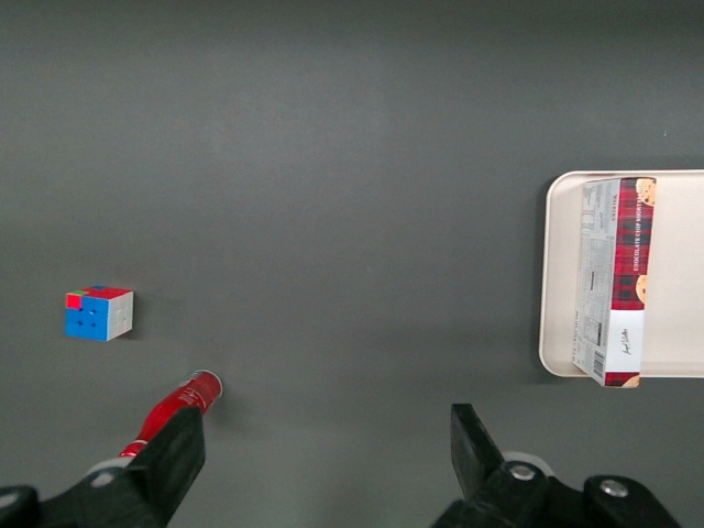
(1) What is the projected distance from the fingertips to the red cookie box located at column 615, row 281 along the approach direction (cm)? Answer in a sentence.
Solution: Depth-wise, along the approach, the red cookie box located at column 615, row 281 lies in front of the fingers by 30.7 cm.
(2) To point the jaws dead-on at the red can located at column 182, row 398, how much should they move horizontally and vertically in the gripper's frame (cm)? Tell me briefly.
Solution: Go 19.1 cm left and 15.5 cm down.
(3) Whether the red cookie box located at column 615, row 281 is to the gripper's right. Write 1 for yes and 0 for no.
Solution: 1
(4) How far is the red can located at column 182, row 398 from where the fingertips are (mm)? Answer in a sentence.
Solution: From the end effector fingertips to the red can located at column 182, row 398 it is 404 mm.
